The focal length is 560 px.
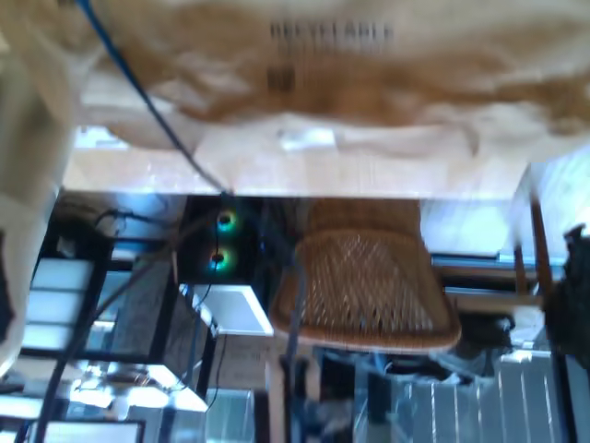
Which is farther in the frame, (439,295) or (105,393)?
(105,393)

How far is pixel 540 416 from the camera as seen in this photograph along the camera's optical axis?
3015mm

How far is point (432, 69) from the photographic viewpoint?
0.432 m

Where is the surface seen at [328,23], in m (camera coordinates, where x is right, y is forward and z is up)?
(0.026, 0.413, 0.147)

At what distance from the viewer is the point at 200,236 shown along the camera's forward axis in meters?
1.792

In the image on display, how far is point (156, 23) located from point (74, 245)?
2.339 m

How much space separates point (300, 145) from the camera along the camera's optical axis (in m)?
0.518

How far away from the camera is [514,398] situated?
10.078 ft

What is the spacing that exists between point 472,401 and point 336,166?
2772 mm

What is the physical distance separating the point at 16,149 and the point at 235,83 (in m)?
0.232

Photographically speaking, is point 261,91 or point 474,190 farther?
point 474,190

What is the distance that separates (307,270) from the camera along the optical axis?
1.593 meters

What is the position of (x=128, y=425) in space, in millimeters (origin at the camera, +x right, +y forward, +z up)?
(-565, 1950, -690)

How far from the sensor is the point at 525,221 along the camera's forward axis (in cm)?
214.5

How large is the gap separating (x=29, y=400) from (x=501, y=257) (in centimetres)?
201.7

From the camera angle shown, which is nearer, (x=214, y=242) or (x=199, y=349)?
(x=214, y=242)

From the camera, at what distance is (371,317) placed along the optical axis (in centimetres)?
140.6
